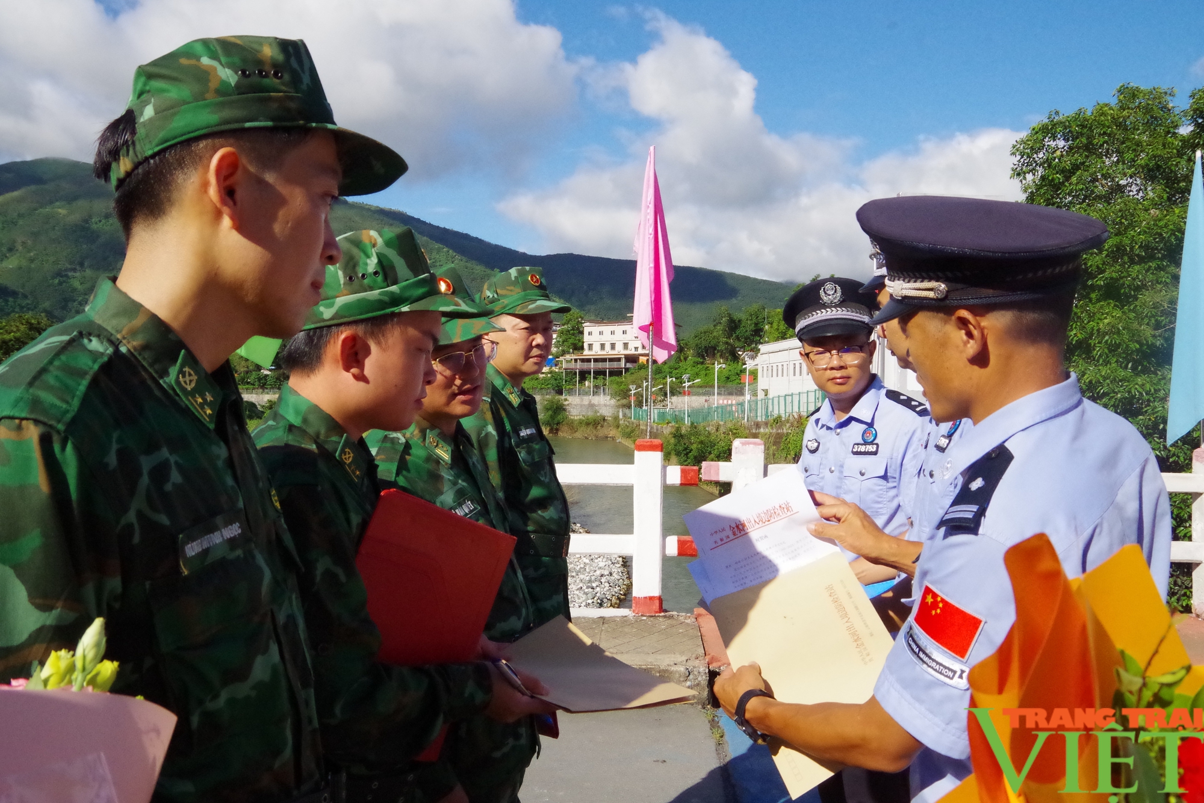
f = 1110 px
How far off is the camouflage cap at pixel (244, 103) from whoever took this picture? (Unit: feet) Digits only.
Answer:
3.5
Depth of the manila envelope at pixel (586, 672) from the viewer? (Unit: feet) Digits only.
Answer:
4.9
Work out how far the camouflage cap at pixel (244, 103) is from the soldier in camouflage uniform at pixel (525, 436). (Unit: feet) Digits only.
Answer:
4.5
